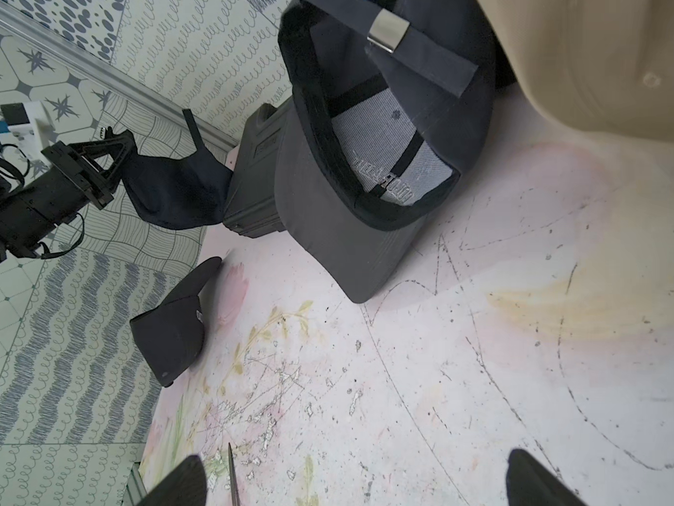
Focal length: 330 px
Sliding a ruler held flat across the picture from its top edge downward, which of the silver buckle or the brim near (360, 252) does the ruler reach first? the silver buckle
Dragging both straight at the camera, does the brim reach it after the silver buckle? yes
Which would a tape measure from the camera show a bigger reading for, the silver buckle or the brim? the brim
